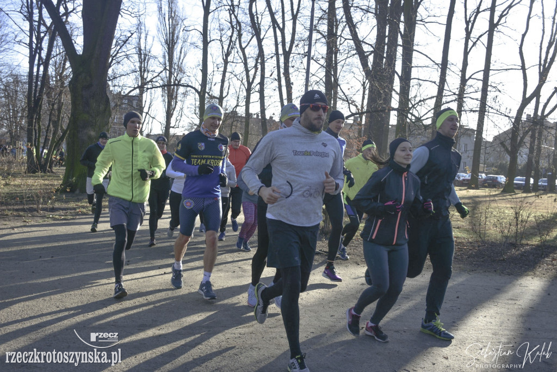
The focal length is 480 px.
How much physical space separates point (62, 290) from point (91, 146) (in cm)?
546

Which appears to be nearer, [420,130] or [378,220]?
[378,220]

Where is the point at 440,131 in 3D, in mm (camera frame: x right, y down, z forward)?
(1645, -551, 4867)

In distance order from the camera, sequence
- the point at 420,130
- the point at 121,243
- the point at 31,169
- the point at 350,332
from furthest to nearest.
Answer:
1. the point at 31,169
2. the point at 420,130
3. the point at 121,243
4. the point at 350,332

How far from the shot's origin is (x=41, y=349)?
3.95 meters

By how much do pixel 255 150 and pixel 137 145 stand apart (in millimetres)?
2169

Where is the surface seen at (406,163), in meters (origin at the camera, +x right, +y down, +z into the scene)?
(1.18, -0.21, 4.46)

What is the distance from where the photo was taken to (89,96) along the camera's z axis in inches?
641

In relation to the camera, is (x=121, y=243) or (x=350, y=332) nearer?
(x=350, y=332)

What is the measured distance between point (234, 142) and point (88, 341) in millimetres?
6197

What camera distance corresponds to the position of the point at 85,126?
16469 mm

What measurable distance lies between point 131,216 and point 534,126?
32.7 ft

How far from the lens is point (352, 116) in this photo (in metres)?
13.5

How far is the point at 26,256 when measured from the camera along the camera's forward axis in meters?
7.44

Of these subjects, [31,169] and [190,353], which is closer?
[190,353]

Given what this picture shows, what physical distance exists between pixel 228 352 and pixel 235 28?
2148cm

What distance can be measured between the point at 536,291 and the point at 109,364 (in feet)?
18.8

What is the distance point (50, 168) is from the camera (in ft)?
111

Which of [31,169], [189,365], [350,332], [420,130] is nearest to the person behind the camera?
[189,365]

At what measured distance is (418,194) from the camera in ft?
14.9

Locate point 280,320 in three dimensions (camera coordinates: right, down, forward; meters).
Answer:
(0.02, 1.42, 5.07)

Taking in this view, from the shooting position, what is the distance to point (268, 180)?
5340 millimetres

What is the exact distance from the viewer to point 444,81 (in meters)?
14.0
